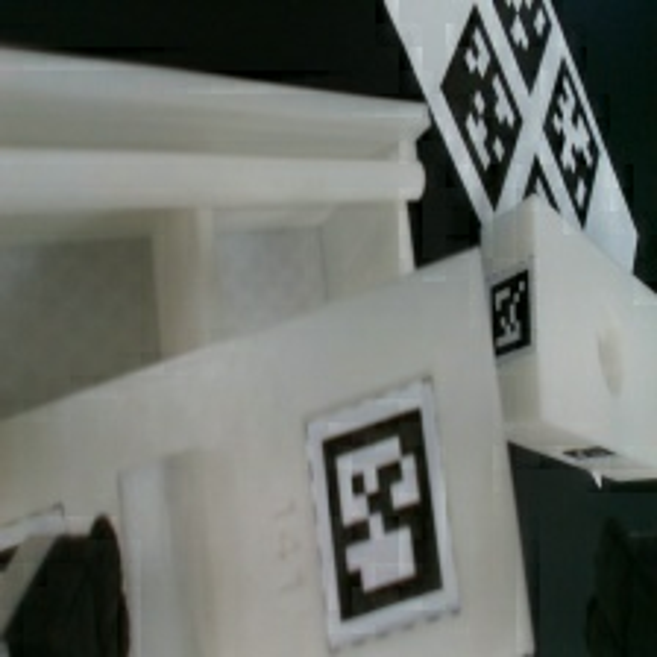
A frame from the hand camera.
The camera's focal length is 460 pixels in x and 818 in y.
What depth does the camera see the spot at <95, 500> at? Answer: Around 81 mm
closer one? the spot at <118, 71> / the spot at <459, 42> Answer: The spot at <118, 71>
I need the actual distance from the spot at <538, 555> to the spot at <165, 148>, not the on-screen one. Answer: Around 207 mm
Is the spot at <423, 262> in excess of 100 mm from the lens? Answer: Yes
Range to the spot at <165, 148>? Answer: Around 100 mm
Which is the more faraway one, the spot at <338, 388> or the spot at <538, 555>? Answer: The spot at <538, 555>
